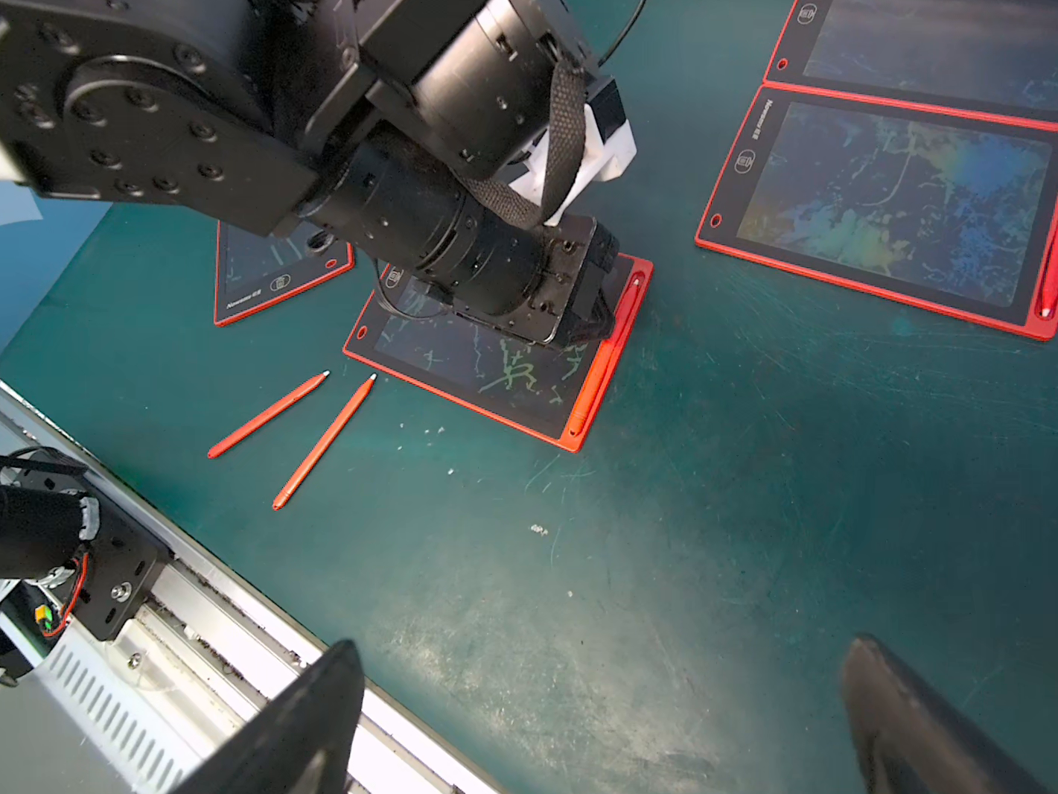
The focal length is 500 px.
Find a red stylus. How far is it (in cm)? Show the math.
Position in the image: (285, 403)
Opposite edges: (208, 457), (328, 372)
Apparent size = √((328 − 208)² + (457 − 372)²) = 147 px
Real size ≈ 11.8 cm
Depth = focal length × real size / apparent size = 500 × 11.8 / 147 = 40.1 cm
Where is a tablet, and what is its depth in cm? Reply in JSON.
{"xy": [265, 270], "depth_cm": 47.0}
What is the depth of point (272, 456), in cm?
40.1
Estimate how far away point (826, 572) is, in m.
0.29
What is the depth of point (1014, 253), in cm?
31.9
